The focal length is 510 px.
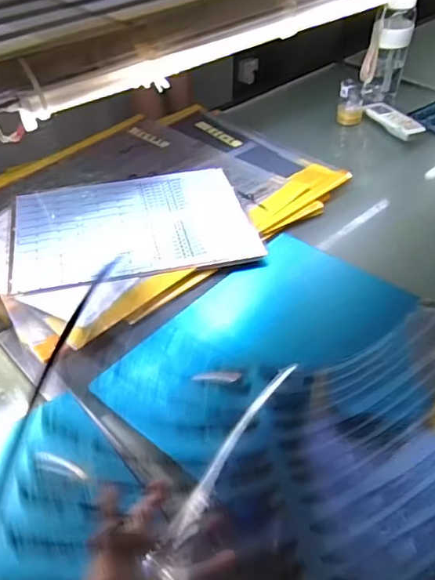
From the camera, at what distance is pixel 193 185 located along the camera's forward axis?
914mm

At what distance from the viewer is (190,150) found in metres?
1.010

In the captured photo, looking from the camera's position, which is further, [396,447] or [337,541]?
[396,447]

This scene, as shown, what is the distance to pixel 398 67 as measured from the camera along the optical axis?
1104 mm

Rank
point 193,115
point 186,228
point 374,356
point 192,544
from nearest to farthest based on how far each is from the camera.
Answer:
point 192,544 < point 374,356 < point 186,228 < point 193,115

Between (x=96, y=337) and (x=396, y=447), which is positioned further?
(x=96, y=337)

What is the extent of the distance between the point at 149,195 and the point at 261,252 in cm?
24.0

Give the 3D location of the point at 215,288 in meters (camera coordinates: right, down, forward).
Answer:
(-0.002, -0.001, 0.740)

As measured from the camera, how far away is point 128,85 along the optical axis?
2.057 ft

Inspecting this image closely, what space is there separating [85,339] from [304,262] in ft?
1.112

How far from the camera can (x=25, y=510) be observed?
36.5cm

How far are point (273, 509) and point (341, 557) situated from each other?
92 millimetres

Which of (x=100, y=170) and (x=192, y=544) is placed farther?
(x=100, y=170)

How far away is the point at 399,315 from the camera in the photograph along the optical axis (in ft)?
2.021

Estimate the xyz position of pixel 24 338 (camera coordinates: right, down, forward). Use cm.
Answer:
(-25.5, 6.5, 66.3)

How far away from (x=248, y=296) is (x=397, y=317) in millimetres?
209

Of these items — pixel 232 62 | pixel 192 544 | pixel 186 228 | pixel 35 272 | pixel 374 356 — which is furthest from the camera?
pixel 232 62

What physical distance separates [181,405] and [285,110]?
82.8 cm

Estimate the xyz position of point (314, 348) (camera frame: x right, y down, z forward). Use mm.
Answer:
(120, 72, 630)

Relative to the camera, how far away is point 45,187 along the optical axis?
0.934 m

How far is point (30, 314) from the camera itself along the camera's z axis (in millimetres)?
689

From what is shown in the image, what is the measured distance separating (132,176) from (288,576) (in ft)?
2.560

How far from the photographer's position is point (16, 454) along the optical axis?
0.387 meters
